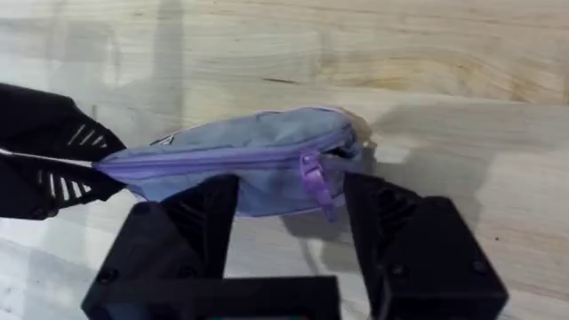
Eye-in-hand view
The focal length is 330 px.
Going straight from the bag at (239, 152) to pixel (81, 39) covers 285 millimeters.
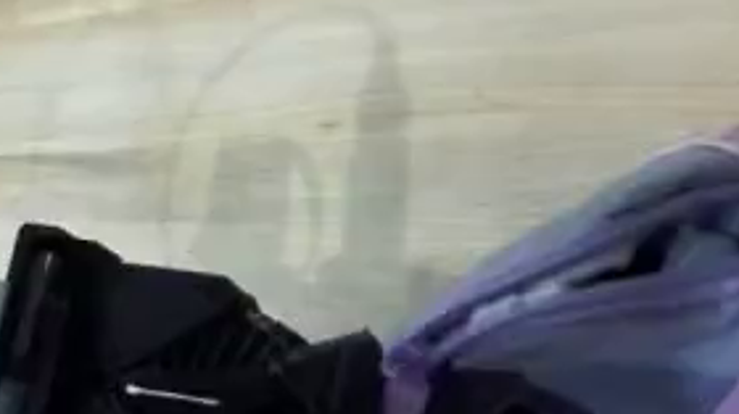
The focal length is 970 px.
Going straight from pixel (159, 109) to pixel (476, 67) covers 226 millimeters.
